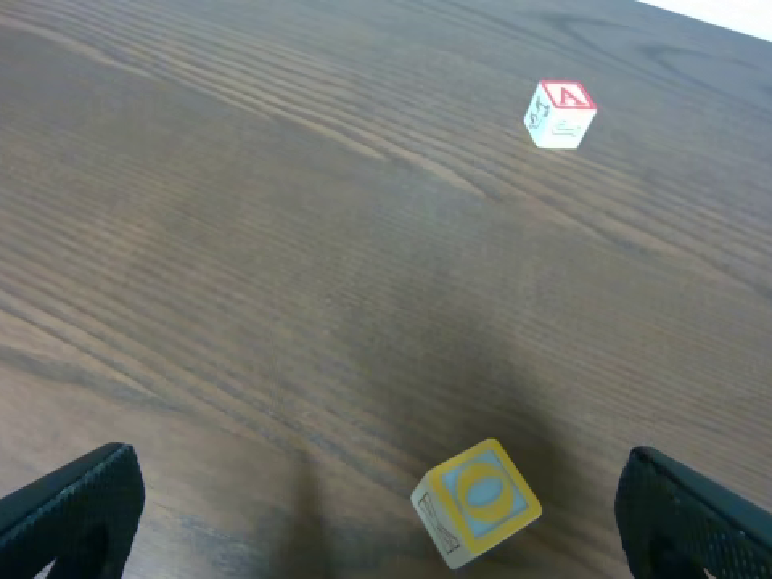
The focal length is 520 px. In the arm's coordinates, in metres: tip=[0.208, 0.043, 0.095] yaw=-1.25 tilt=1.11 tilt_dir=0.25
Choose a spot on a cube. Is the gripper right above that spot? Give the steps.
Cube: at (473, 499)
Going straight down, the gripper lands at: (327, 572)
Offset right in the picture ~ 0.045 m
Offset up in the picture ~ 0.018 m
Picture right, in the arm's axes = (cos(yaw), sin(yaw)) = (cos(-1.25), sin(-1.25)) = (0.315, -0.949)
Picture up, in the arm's axes = (-sin(yaw), cos(yaw)) = (0.949, 0.315)
Move = offset right * picture right + offset up * picture up = 0.045 * (0.315, -0.949) + 0.018 * (0.949, 0.315) = (0.031, -0.037) m
New position = tip + move = (0.208, 0.043) + (0.031, -0.037) = (0.239, 0.006) m
Distance to move = sqrt(0.031**2 + (-0.037)**2) = 0.048 m
Lined up (within 0.02 m)? 0.048 >= 0.02, so no
